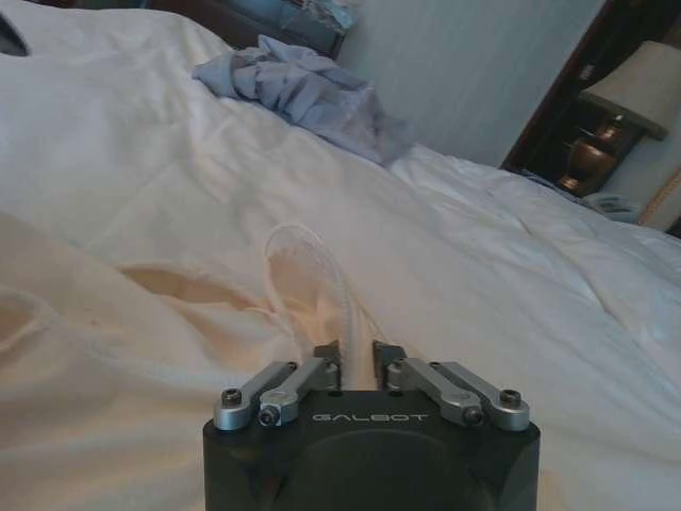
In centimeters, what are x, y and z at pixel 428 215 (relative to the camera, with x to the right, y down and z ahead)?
(14.6, -6.7, 65.8)

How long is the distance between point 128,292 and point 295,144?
0.48 meters

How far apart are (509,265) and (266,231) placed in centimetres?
36.0

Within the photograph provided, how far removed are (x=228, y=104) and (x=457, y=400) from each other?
68.0 centimetres

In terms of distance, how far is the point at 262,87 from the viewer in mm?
759

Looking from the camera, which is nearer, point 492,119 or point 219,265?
point 219,265

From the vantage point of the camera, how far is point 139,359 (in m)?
0.19

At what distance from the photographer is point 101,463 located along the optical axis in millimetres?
159

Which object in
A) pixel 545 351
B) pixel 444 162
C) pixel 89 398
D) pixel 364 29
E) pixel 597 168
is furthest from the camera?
pixel 364 29

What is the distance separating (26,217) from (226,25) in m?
2.70

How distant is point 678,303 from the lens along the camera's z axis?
632 mm

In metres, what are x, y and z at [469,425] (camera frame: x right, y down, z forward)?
(0.037, 0.046, 0.114)

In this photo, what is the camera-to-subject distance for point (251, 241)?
36.4 cm

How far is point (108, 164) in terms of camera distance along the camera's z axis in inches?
13.52

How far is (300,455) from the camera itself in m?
0.10

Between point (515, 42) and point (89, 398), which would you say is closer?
point (89, 398)

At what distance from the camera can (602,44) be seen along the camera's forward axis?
2873mm

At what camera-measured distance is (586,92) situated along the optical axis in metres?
2.00

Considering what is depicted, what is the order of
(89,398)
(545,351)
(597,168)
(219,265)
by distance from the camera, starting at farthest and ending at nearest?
(597,168) → (545,351) → (219,265) → (89,398)

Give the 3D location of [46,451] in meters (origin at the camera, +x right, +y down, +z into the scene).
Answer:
(-0.107, 0.072, 0.153)

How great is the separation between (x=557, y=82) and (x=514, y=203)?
261.1 centimetres

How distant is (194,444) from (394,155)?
31.72 inches

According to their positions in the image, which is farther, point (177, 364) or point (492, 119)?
point (492, 119)
